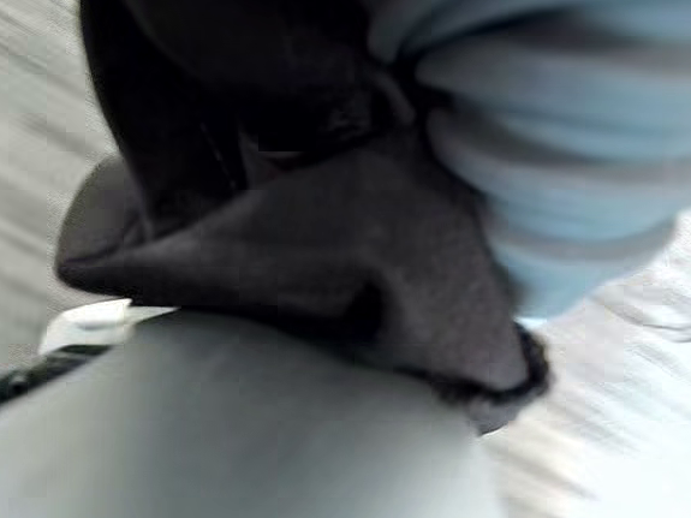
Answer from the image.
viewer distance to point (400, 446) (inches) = 2.8
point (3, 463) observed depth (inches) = 2.5
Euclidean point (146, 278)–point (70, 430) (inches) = 1.2
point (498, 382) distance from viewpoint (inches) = 3.4
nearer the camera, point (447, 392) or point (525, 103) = point (525, 103)
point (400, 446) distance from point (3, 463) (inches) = 2.7
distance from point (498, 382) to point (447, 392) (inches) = 0.5
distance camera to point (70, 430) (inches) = 2.7
